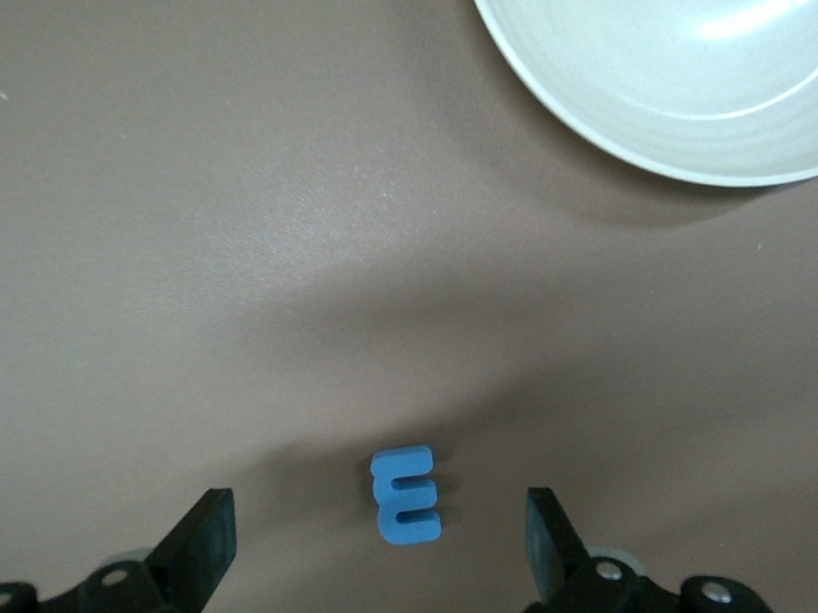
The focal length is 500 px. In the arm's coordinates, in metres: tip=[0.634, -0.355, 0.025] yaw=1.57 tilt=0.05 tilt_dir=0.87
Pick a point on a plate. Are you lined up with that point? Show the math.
Plate: at (697, 90)
Going straight down, the gripper lands at: (383, 463)
Gap right in the image ≈ 0.130 m
Gap up in the image ≈ 0.143 m
Image right, in the arm's axes = (cos(yaw), sin(yaw)) = (cos(1.57), sin(1.57)) = (0.001, 1.000)
Image up, in the arm's axes = (-sin(yaw), cos(yaw)) = (-1.000, 0.001)
Move = gap right × image right + gap up × image up = 0.130 × (0.001, 1.000) + 0.143 × (-1.000, 0.001) = (-0.143, 0.130) m
New position = tip + move = (0.634, -0.355) + (-0.143, 0.130) = (0.491, -0.225) m
Length of the move = √((-0.143)² + 0.130²) = 0.193 m
Lined up (within 0.02 m)? 0.193 ≥ 0.02, so no
